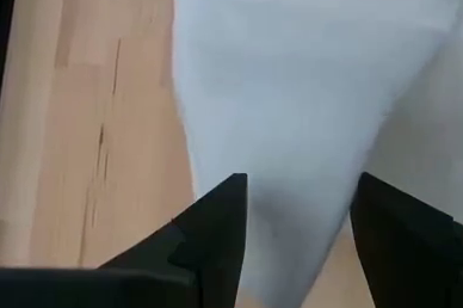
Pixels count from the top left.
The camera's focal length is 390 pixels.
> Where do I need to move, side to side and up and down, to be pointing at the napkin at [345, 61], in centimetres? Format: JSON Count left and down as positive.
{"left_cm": -2.2, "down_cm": -2.6}
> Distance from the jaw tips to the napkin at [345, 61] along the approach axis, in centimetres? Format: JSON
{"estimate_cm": 5.8}
